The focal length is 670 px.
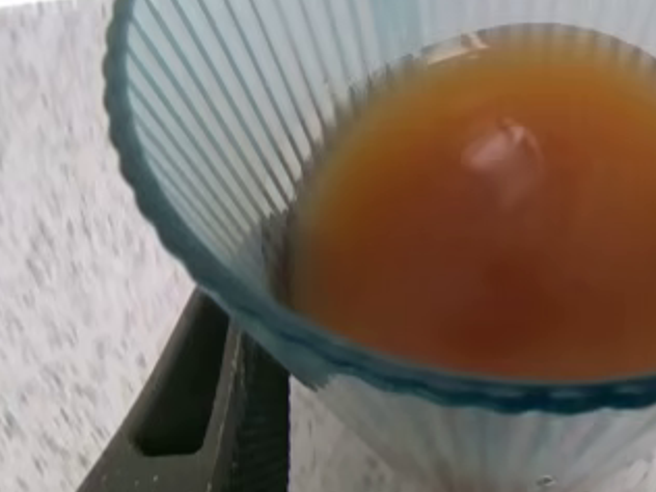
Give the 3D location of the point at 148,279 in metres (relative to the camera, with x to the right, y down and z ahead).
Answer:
(-0.066, 0.013, 0.271)

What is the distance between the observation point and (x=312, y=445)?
0.224 m

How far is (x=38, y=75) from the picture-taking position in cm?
33.7

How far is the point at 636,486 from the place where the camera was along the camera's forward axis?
0.190 metres

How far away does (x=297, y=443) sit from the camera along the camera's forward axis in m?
0.226

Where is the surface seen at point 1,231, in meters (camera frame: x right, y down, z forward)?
(-0.130, -0.005, 0.299)

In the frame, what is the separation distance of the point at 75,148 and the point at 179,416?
0.246 metres

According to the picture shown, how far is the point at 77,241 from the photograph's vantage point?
0.287 meters

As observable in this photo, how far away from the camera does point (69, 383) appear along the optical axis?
25.8 cm

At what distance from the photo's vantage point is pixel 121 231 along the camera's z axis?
0.284 meters

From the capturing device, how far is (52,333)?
0.884 ft

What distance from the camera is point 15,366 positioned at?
0.877 ft

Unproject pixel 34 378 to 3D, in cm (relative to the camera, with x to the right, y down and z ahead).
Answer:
(-10.4, 4.8, 26.3)
